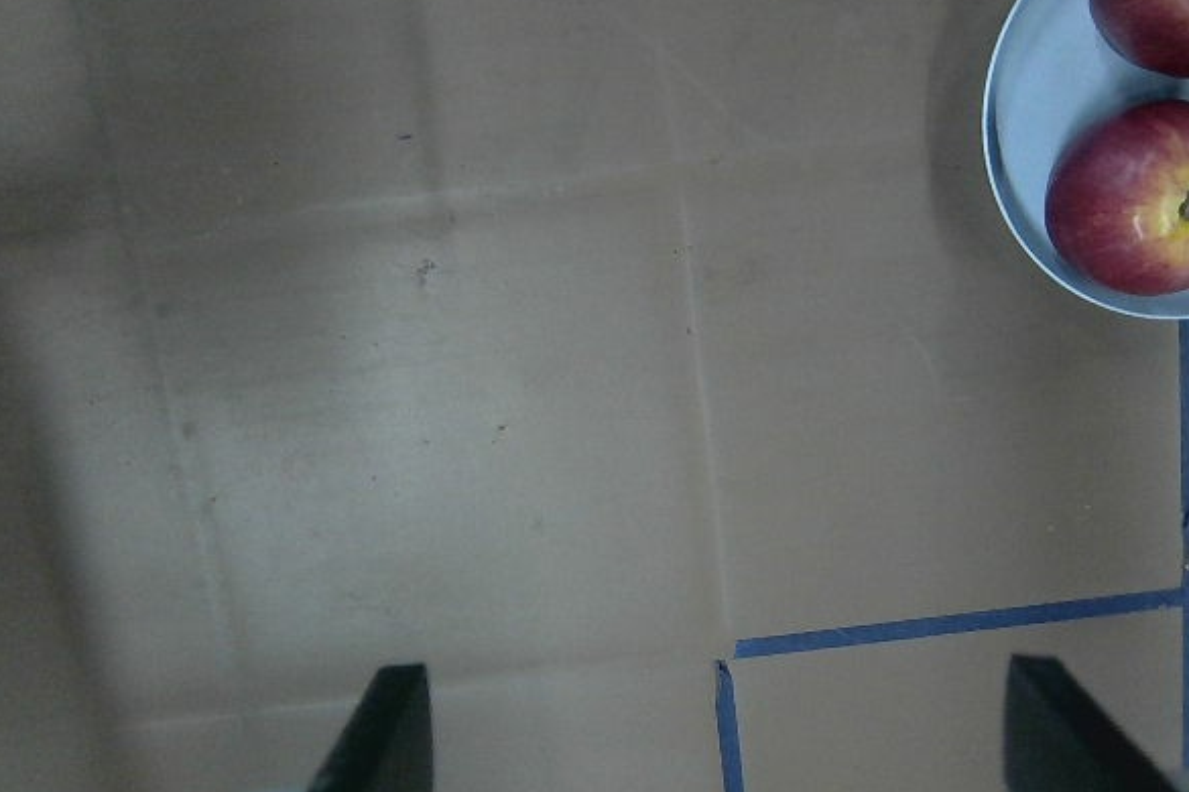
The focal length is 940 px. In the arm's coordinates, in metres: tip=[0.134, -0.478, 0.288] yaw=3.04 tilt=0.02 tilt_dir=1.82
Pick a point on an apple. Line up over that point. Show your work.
Apple: pixel (1155, 202)
Where the gripper would land: (669, 394)
Error right in the picture ~ 0.188 m
Error up in the picture ~ 0.083 m
Picture right, in the arm's axes = (cos(yaw), sin(yaw)) = (cos(3.04), sin(3.04)) = (-0.995, 0.101)
Picture up, in the arm's axes = (-sin(yaw), cos(yaw)) = (-0.101, -0.995)
Move = error right * picture right + error up * picture up = 0.188 * (-0.995, 0.101) + 0.083 * (-0.101, -0.995) = (-0.195, -0.064) m
Goal = tip + move = (0.134, -0.478) + (-0.195, -0.064) = (-0.061, -0.542) m
Distance to move = sqrt((-0.195)**2 + (-0.064)**2) = 0.205 m
Lined up before moving (within 0.02 m)? 0.205 >= 0.02, so no
